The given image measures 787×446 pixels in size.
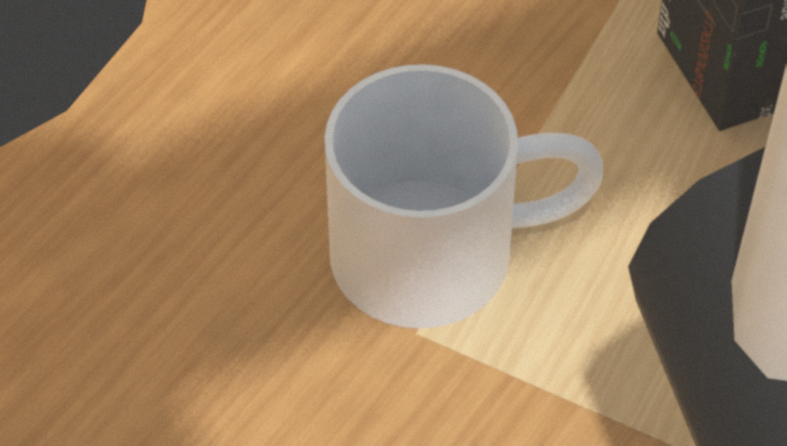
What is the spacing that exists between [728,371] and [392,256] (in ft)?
0.81

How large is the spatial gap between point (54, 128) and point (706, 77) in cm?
28.1

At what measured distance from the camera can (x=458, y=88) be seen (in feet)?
2.83

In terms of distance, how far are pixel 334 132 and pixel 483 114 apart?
0.203 ft

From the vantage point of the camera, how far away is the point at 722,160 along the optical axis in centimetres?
93.0

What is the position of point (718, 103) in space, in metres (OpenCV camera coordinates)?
(0.138, -0.051, 0.928)

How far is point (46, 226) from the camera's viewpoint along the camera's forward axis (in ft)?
2.99

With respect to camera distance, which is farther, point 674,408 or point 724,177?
point 674,408

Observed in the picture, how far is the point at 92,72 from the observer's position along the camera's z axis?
0.34 meters

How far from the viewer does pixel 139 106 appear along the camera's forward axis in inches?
37.35

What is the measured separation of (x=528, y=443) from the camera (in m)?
0.85

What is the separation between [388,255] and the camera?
843 millimetres

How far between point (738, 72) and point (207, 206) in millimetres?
229

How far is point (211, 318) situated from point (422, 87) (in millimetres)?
127

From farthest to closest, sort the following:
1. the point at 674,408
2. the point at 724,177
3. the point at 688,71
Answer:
the point at 688,71, the point at 674,408, the point at 724,177

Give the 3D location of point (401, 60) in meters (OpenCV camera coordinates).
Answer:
(0.003, -0.071, 0.963)

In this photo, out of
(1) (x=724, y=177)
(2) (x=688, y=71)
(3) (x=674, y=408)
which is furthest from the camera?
(2) (x=688, y=71)

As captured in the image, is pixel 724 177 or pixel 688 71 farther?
pixel 688 71

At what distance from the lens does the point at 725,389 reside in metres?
0.62

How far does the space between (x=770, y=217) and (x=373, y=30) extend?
42.8 centimetres

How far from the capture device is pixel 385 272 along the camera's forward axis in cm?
85.3

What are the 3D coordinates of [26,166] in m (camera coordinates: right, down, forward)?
(-0.156, -0.024, 0.929)

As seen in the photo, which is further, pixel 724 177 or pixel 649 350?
pixel 649 350
